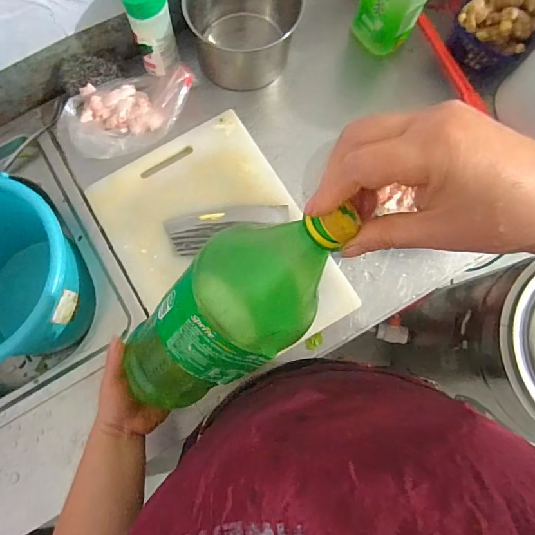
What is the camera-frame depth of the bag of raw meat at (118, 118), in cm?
66.9
